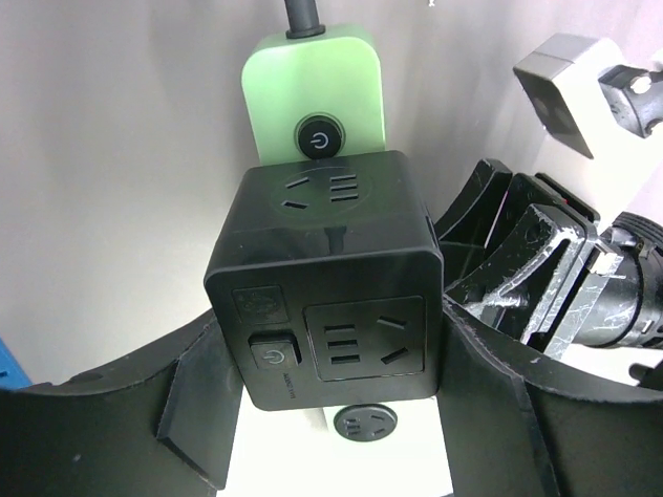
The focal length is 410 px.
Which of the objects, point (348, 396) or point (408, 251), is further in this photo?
point (348, 396)

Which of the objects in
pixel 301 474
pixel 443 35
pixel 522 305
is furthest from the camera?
pixel 301 474

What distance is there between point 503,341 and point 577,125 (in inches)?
4.02

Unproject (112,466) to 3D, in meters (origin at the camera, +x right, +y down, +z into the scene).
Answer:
(-0.033, 0.033, 0.062)

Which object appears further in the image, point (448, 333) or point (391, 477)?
point (391, 477)

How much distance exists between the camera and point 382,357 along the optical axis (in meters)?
0.12

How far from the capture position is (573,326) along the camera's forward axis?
170 millimetres

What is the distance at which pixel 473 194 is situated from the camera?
20.6cm

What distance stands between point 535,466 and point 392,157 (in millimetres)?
96

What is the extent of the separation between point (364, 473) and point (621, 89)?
301 mm

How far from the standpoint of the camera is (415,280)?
3.91 inches

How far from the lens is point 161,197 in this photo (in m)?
0.19

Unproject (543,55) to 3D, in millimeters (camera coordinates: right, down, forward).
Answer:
(85, -77, 161)

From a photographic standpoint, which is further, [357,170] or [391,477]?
[391,477]

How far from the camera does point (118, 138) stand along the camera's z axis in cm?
17.6

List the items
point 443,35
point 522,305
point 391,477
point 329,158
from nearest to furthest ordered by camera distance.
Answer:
point 329,158
point 522,305
point 443,35
point 391,477

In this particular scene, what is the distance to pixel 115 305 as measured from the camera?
20.1cm

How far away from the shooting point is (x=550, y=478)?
64 mm

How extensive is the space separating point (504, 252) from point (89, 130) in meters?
0.18

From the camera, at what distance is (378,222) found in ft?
0.34

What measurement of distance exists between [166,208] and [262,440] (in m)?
0.17

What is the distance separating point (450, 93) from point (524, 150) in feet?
0.23

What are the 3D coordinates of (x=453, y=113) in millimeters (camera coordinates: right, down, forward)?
(71, -78, 235)
